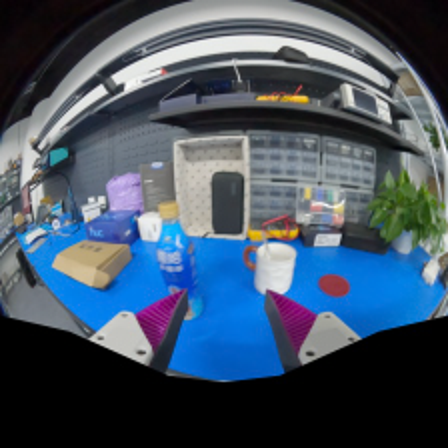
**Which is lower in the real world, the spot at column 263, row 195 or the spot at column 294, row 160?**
The spot at column 263, row 195.

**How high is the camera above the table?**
27.6 centimetres.

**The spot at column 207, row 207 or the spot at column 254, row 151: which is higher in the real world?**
The spot at column 254, row 151.

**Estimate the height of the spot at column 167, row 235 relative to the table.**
17.7 centimetres.

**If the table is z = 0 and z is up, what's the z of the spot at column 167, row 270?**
12.3 centimetres.

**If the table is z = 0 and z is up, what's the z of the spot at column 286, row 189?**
16.2 centimetres.

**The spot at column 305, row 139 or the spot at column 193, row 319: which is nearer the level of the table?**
The spot at column 193, row 319.

